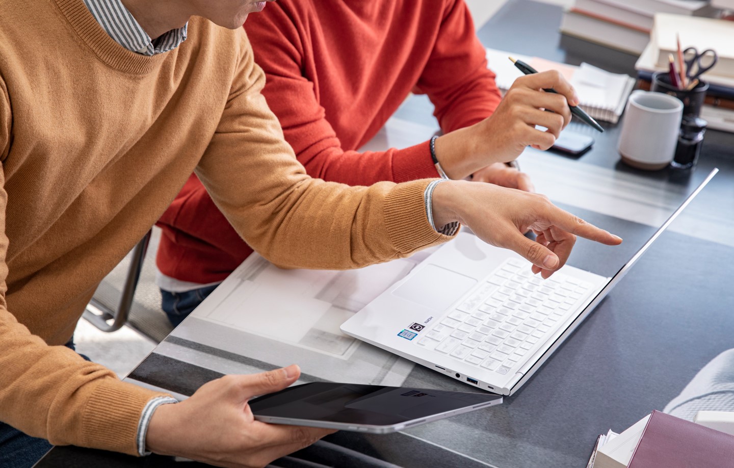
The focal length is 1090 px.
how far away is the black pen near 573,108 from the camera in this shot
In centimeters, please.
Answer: It's roughly 116.6cm from the lens.
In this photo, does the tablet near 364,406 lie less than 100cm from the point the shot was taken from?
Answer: Yes
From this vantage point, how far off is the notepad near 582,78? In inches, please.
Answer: Looks like 59.9in.
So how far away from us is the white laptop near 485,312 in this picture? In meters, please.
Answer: 1.017m.
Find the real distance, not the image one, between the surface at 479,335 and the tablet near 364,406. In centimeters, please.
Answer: Approximately 17.6cm.
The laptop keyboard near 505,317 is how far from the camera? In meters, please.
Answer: It's about 1.012m away.
